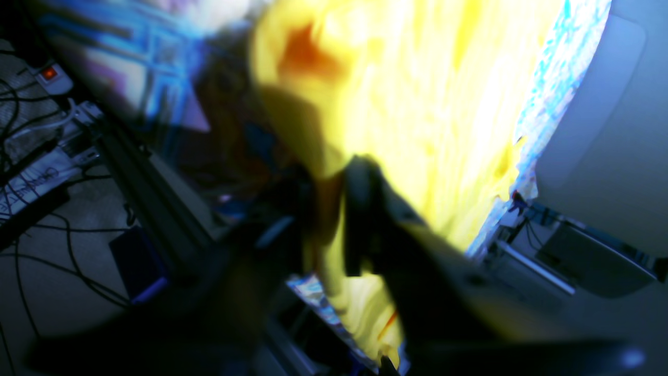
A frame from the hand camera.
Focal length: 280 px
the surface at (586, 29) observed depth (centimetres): 45.9
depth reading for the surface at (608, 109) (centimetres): 68.1
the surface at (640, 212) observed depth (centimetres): 77.9
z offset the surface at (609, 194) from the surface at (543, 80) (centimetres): 40.6
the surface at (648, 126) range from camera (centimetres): 64.7
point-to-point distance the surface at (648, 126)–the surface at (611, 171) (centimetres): 15.2
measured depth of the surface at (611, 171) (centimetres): 76.2
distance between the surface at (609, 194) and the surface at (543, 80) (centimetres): 65.6
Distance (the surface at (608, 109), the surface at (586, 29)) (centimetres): 34.1
